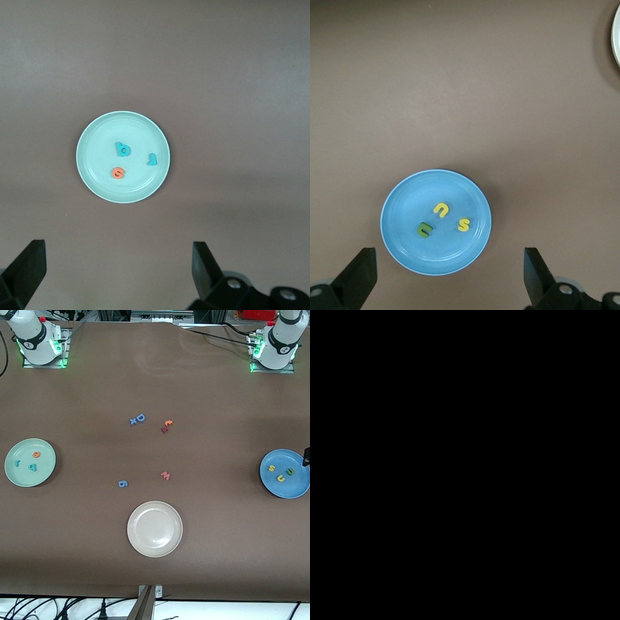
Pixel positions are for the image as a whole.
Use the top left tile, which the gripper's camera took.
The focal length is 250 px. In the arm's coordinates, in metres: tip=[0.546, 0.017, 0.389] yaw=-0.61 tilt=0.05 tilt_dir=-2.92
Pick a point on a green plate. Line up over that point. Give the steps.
Green plate: pixel (96, 138)
Going straight down, the gripper lands at: (137, 155)
Error right in the picture ≈ -0.087 m
Error up in the picture ≈ 0.039 m
Picture right, in the arm's axes = (cos(yaw), sin(yaw)) = (cos(-0.61), sin(-0.61)) = (0.820, -0.573)
Picture up, in the arm's axes = (-sin(yaw), cos(yaw)) = (0.573, 0.820)
Move = error right × picture right + error up × picture up = -0.087 × (0.820, -0.573) + 0.039 × (0.573, 0.820) = (-0.049, 0.082) m
Target = tip + move = (0.546, 0.017) + (-0.049, 0.082) = (0.497, 0.099) m
Distance to move = √((-0.049)² + 0.082²) = 0.096 m
Lined up already (within 0.02 m)? 0.096 ≥ 0.02, so no
